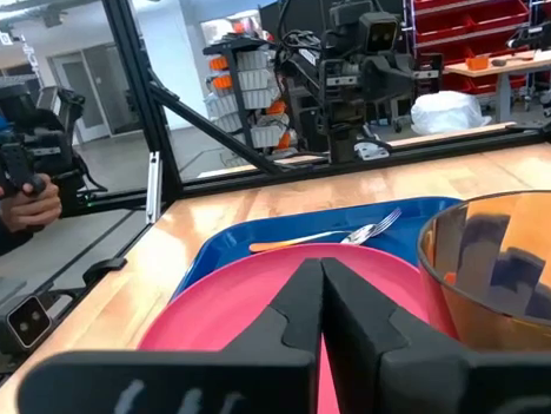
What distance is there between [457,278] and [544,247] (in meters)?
0.040

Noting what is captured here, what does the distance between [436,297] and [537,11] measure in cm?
493.5

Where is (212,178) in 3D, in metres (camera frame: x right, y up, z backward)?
(-0.136, 0.061, -0.824)

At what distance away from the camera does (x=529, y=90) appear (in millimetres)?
3978

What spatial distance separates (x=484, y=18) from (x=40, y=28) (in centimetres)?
487.1

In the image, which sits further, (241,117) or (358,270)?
(241,117)

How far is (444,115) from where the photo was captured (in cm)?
246.3

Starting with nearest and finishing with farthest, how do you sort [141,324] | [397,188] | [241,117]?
1. [141,324]
2. [397,188]
3. [241,117]

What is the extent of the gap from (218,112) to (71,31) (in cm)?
275.4

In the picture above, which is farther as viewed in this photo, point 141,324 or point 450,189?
point 450,189

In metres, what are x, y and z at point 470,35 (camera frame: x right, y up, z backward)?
(2.035, 1.784, -3.917)

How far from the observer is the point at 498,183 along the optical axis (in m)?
0.554

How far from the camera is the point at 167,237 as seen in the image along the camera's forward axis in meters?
0.618

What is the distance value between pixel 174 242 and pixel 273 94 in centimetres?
241.3

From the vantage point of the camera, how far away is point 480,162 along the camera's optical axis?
647 mm

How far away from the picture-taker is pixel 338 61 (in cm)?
52.1

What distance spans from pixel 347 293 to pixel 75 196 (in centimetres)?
86.8

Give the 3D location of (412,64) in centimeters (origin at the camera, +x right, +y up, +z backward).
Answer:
(19.2, 19.9, -52.7)

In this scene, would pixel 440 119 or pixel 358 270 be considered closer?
pixel 358 270

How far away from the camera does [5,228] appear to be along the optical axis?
60.9 cm

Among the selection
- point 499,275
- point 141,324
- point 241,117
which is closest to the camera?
point 499,275

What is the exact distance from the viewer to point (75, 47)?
14.362 feet

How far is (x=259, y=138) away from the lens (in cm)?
292.9
